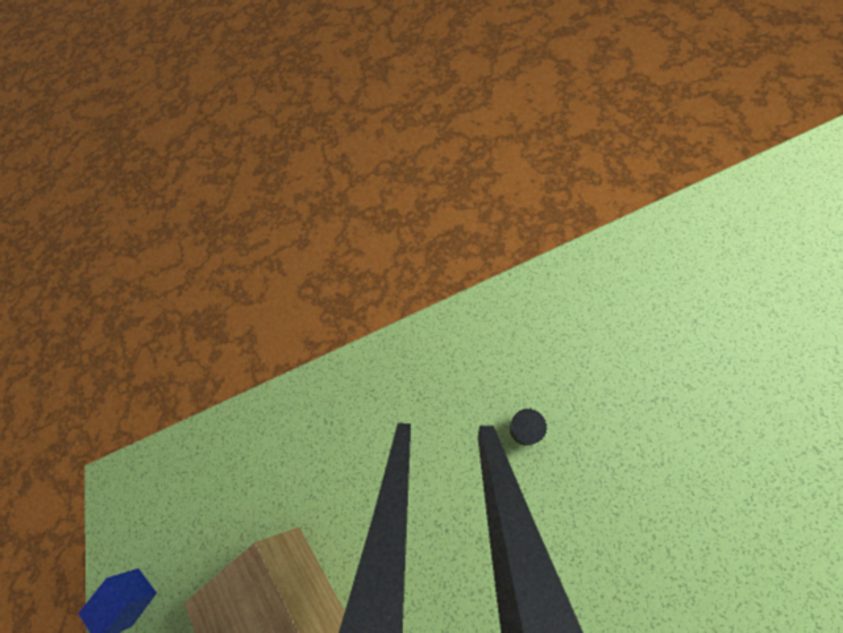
* **the cube located at column 117, row 603 L/R of the gripper:** Left.
* **fingers to the cube located at column 117, row 603 forward along the approach axis:** 2 cm.
* **finger alignment to the block located at column 269, row 592:** Left 9 cm / down 14 cm.
* **fingertips → the cap located at column 527, row 426:** 13 cm.
* **tool tip to pixel column 186, row 478:** 28 cm.
* **finger-to-pixel column 262, row 385 gap:** 24 cm.
* **axial distance tip to pixel column 418, row 596:** 2 cm.
* **lateral correction for pixel column 418, row 596:** Left 1 cm.
